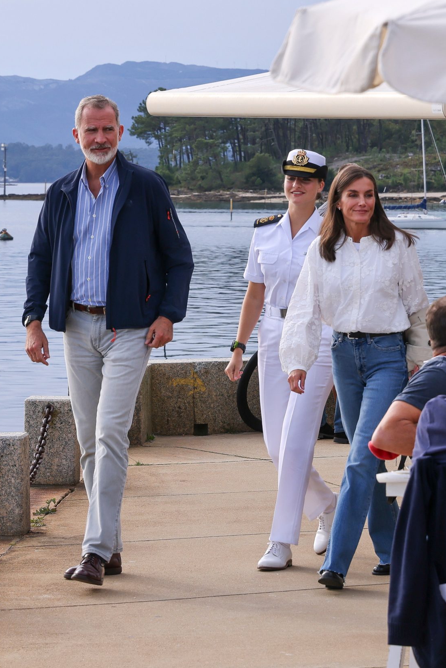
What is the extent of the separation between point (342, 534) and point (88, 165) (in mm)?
2200

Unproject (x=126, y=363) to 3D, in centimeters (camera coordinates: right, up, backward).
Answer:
(-44, -13, -946)

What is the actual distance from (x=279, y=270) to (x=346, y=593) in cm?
199

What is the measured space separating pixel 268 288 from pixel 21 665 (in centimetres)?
354

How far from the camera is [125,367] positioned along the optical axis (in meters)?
9.45

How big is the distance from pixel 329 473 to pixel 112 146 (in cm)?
480

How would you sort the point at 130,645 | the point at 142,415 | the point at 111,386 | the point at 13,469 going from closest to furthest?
the point at 130,645 < the point at 111,386 < the point at 13,469 < the point at 142,415

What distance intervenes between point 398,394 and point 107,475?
136 centimetres

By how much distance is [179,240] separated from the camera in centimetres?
981

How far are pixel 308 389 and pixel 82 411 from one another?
42.7 inches

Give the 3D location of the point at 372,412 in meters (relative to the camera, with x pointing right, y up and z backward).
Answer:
(0.65, -0.34, -8.96)

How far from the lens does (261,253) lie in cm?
1052

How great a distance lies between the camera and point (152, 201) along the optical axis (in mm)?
9734

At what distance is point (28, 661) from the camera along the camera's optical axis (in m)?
7.50

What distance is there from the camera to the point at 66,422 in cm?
1344

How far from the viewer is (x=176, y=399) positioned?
16624 mm

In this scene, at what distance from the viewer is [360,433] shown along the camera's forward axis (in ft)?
29.5

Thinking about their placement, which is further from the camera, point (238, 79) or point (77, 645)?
point (238, 79)

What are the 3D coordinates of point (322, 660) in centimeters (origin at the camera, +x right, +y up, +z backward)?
(36, -118, -743)

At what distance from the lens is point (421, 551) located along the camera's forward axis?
5.50 metres

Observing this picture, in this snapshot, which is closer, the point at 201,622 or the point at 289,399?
the point at 201,622

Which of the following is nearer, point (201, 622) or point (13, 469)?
point (201, 622)

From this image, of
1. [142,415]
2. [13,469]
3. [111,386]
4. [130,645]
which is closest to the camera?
[130,645]
